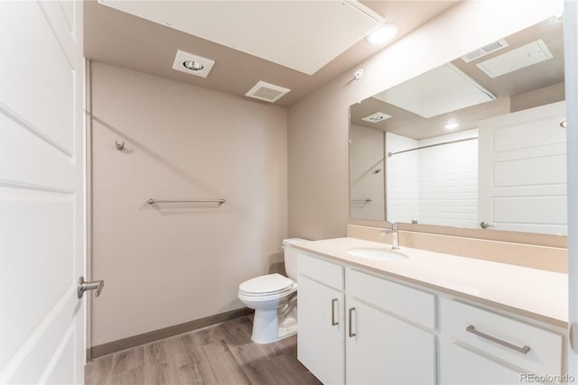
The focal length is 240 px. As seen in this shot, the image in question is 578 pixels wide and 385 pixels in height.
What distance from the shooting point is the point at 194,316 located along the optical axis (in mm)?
2211

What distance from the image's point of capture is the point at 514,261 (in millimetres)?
1141

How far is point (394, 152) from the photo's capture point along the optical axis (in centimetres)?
174

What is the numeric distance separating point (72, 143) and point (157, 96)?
1.53 metres

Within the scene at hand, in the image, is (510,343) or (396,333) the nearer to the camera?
(510,343)

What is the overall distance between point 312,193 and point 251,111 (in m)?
1.08

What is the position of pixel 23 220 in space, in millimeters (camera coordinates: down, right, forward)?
(53, -500, 461)

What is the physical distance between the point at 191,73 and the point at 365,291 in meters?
2.07

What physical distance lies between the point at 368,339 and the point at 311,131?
1.82 metres

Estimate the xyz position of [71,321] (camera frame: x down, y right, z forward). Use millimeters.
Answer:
(386, -650, 731)

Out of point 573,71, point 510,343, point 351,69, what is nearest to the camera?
point 573,71

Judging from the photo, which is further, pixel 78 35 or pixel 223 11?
pixel 223 11

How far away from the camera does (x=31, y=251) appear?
0.49 meters

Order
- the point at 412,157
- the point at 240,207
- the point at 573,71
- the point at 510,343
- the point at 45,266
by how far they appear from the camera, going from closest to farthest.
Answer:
the point at 573,71 < the point at 45,266 < the point at 510,343 < the point at 412,157 < the point at 240,207

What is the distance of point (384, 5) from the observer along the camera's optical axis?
1.34 m

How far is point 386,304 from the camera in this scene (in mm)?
1091

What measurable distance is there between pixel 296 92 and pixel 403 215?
5.02ft

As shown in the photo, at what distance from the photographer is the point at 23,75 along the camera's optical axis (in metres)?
0.46

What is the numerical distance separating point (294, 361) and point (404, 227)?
4.06ft

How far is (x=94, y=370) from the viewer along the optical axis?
1.70m

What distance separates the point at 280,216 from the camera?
2.75 m

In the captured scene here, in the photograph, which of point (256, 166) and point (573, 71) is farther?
point (256, 166)

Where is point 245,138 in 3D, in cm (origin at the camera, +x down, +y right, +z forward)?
(-56, -45, 254)
